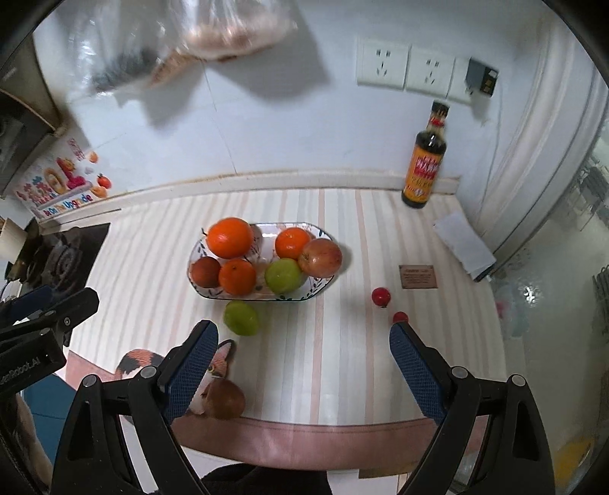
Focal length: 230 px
From the camera's point of view, which is nearer: the spot at [256, 209] or the spot at [436, 113]? Answer in JSON. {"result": "spot at [436, 113]"}
From the camera's point of view, which is nearer: the spot at [237, 382] or the spot at [120, 294]? Answer in JSON. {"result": "spot at [237, 382]"}
From the camera's point of view, which is nearer: the spot at [344, 174] or the spot at [227, 77]? Answer in JSON. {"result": "spot at [227, 77]"}
What's the range from the camera to the spot at [397, 201]? Give it in cm. Answer in JSON. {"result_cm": 48.8}
